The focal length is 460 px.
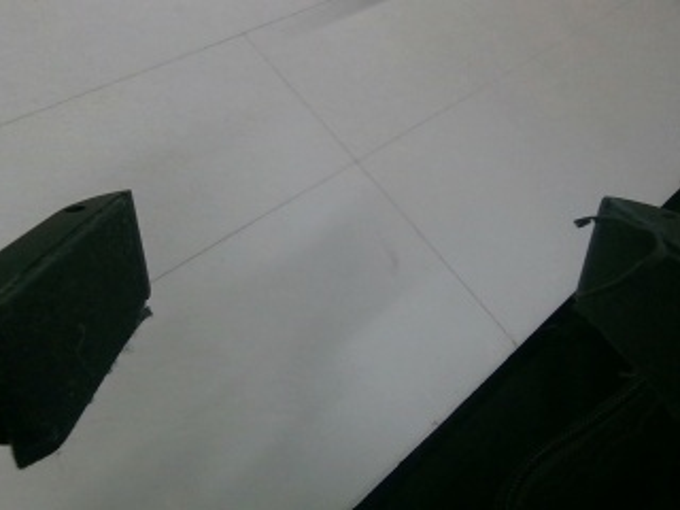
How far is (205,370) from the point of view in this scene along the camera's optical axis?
0.533ft

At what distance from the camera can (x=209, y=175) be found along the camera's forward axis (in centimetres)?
19.5

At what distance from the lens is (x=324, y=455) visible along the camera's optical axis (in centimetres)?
15.9

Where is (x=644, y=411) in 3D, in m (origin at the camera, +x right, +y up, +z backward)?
(0.128, -0.066, -0.195)

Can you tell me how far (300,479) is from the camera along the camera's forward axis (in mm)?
155

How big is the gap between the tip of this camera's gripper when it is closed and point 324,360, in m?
0.079

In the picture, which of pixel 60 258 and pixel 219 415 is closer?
pixel 60 258

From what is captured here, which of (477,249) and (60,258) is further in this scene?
(477,249)

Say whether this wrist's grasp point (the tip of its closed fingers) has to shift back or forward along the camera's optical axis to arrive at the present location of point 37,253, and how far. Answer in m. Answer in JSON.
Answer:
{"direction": "back", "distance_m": 0.043}

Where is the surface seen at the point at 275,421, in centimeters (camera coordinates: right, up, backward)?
(-2.3, -5.8, -16.0)

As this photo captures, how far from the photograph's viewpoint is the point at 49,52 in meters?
0.204

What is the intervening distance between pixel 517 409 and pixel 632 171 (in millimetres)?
152

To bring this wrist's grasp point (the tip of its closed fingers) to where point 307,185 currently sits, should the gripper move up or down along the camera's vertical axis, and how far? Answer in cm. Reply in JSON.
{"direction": "up", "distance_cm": 2.6}

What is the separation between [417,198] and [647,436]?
138 mm

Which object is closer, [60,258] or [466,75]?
[60,258]

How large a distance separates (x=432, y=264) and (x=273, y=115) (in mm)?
101

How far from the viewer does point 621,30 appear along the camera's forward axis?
30.1 cm

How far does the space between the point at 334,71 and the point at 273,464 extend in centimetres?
18.4

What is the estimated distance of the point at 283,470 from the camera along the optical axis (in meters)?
0.155

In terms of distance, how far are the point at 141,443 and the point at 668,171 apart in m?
0.289

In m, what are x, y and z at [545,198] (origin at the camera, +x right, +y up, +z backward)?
(0.101, 0.028, -0.229)

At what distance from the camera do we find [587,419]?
19.3cm

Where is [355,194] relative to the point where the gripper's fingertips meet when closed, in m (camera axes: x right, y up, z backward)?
(0.004, 0.022, -0.099)

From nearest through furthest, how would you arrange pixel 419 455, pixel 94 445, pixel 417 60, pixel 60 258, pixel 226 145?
pixel 60 258 → pixel 94 445 → pixel 419 455 → pixel 226 145 → pixel 417 60

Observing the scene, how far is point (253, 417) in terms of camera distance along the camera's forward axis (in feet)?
0.523

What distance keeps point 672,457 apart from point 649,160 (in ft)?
0.508

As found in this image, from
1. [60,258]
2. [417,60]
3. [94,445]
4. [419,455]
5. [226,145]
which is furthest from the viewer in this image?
[417,60]
